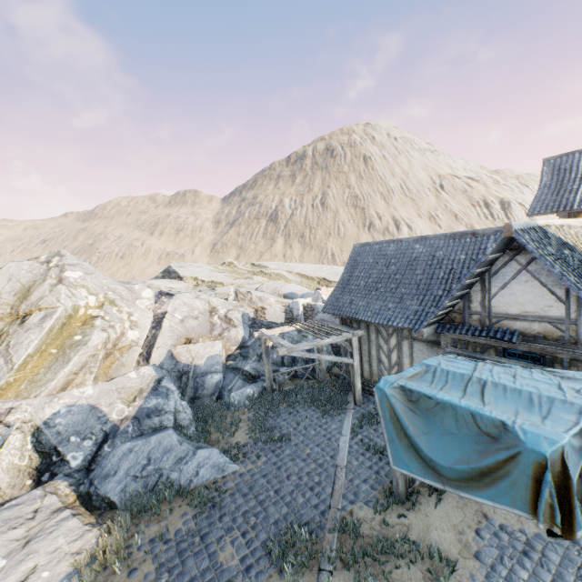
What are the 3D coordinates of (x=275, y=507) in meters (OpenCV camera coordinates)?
(-0.38, 5.45, 7.31)

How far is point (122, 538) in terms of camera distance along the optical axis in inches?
262

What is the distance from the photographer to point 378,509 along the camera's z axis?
22.4 ft

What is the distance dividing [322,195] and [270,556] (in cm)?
7867

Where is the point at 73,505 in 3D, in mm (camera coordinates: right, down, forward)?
(-5806, 5709, 7758)

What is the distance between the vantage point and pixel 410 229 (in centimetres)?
6256

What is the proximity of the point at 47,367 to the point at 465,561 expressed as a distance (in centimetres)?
1383

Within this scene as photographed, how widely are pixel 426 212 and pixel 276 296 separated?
58.2 metres

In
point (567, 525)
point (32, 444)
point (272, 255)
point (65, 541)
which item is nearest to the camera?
point (567, 525)

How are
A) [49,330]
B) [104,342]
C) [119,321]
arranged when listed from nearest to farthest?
1. [49,330]
2. [104,342]
3. [119,321]

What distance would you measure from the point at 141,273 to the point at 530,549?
79.2m

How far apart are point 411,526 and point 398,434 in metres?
2.13

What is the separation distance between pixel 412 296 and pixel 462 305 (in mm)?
2182

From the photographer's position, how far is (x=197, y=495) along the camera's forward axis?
25.6 feet

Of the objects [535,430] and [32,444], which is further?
[32,444]

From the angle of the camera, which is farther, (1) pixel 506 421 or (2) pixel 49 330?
(2) pixel 49 330

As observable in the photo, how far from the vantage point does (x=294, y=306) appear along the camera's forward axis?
19.3 m

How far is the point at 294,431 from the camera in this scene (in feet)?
34.1

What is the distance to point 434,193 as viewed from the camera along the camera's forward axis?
238 ft

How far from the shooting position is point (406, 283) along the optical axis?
36.8 feet

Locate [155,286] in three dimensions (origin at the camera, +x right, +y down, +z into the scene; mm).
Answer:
(-11132, -335, 23828)

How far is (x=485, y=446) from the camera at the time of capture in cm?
500
